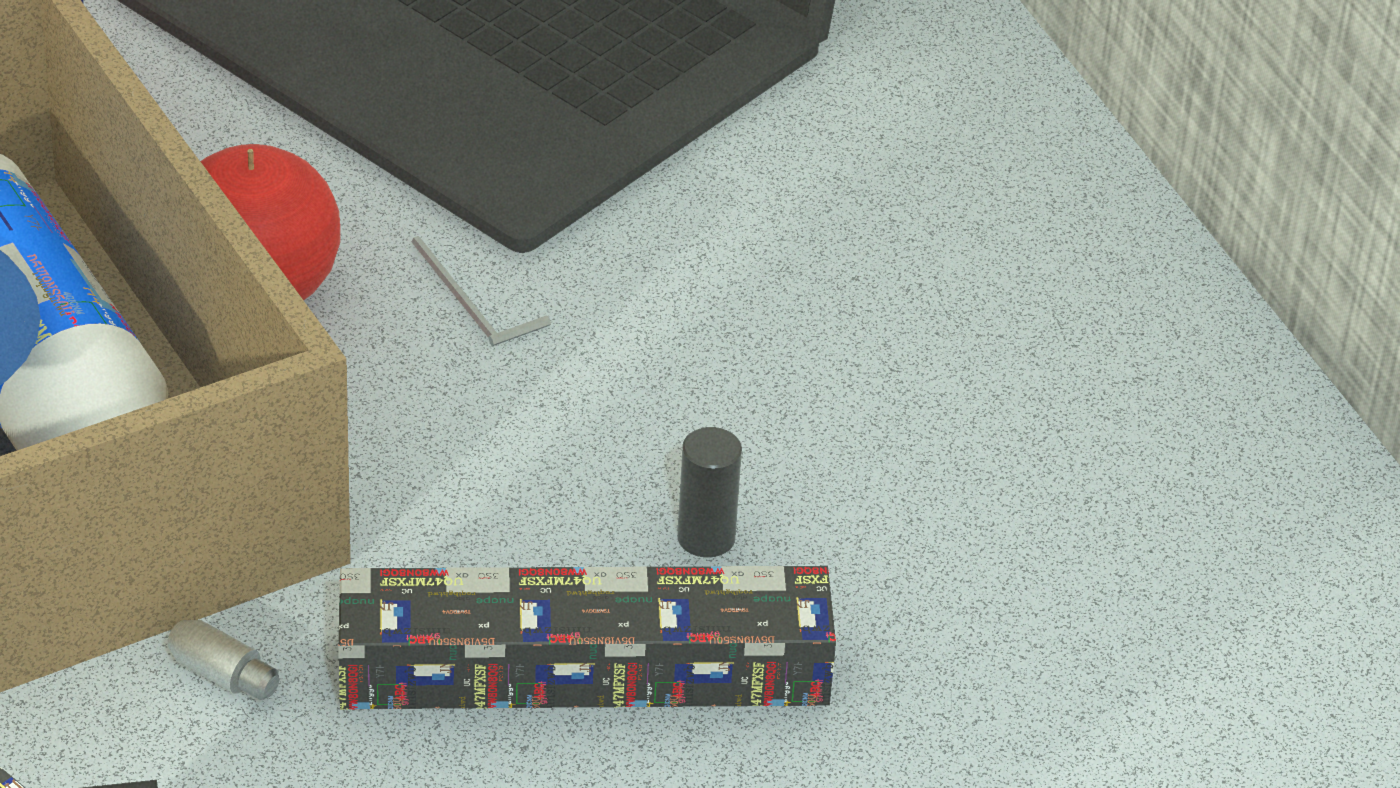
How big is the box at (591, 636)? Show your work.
True span ≈ 20.3 cm
Endpoints: (339, 638), (834, 635)
Span in the image = sqrt((834 - 339)^2 + (638 - 635)^2) = 495 px
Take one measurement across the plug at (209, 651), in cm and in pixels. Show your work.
True span ≈ 5.2 cm
Endpoints: (171, 630), (275, 688)
Span in the image = sqrt((275 - 171)^2 + (688 - 630)^2) = 119 px
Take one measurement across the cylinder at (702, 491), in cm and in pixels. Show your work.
True span ≈ 2.5 cm
Endpoints: (680, 490), (738, 494)
Span in the image = sqrt((738 - 680)^2 + (494 - 490)^2) = 58 px
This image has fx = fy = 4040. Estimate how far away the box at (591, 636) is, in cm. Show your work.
Depth = focal length * true span / span in the image = 4040 * 20.3 / 495 = 165.7 cm
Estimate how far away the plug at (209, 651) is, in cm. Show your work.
Depth = focal length * true span / span in the image = 4040 * 5.2 / 119 = 176.5 cm
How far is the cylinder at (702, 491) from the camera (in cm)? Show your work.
Depth = focal length * true span / span in the image = 4040 * 2.5 / 58 = 174.1 cm
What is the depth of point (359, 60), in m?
1.971
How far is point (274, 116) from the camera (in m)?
1.956
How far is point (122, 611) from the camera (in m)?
1.682
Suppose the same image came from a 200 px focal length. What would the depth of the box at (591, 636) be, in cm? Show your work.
Depth = focal length * true span / span in the image = 200 * 20.3 / 495 = 8.2 cm
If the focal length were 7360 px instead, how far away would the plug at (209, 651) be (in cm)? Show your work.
Depth = focal length * true span / span in the image = 7360 * 5.2 / 119 = 321.6 cm
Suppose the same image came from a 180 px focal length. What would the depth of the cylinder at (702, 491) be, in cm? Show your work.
Depth = focal length * true span / span in the image = 180 * 2.5 / 58 = 7.8 cm
